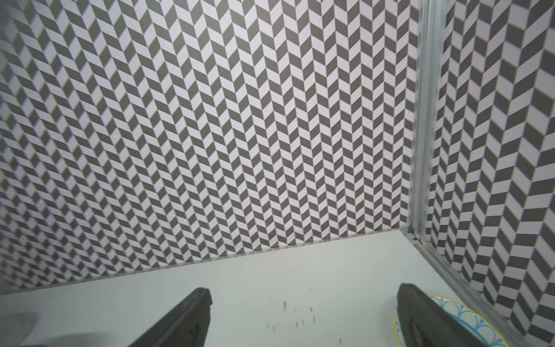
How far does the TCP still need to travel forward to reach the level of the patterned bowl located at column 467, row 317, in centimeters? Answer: ~9.2 cm
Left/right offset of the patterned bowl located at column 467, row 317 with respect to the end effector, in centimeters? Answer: 22.6 cm to the right
